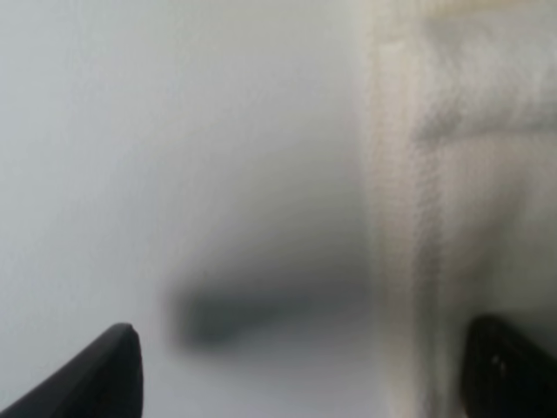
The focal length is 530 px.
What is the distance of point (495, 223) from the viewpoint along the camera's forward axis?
105 mm

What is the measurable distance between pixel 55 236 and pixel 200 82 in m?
0.051

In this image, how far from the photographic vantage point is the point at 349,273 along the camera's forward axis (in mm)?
117

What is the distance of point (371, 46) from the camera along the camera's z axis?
3.84 inches

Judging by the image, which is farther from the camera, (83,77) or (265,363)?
(265,363)

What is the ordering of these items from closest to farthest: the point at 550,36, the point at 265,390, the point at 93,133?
the point at 550,36
the point at 93,133
the point at 265,390

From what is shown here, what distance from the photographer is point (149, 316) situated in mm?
129

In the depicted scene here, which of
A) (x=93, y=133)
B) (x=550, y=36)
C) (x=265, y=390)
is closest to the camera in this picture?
(x=550, y=36)

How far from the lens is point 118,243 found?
0.121 m

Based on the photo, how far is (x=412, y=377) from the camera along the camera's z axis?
0.402 ft

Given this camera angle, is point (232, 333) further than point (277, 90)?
Yes

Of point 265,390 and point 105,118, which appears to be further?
point 265,390

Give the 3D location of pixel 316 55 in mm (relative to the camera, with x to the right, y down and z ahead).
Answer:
(7, -28, 99)

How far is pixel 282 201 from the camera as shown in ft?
0.367

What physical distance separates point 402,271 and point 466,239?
0.015 meters

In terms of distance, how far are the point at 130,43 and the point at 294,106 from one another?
0.111 feet

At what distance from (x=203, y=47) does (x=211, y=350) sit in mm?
72

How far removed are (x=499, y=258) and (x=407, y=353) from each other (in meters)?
0.030

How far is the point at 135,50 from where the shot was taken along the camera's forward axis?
10.3 centimetres

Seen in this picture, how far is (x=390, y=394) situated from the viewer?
0.129 metres

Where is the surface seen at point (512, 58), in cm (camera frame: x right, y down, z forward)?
(4.0, -2.5, 9.1)

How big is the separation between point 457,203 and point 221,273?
54 mm

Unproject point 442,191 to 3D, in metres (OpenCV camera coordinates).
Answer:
(0.032, -0.003, 0.102)
